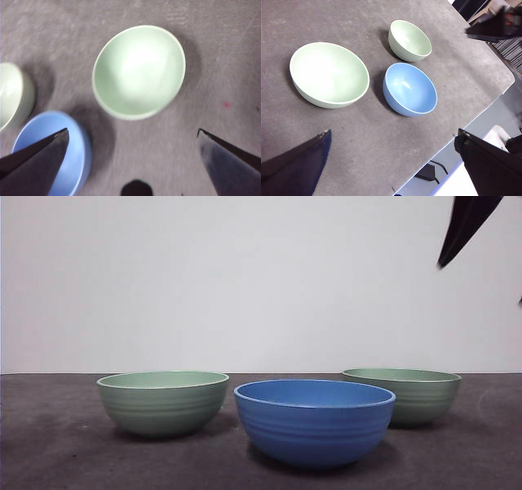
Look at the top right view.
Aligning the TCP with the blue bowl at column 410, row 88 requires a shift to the right.
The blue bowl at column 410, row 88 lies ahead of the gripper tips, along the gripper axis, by 13 inches.
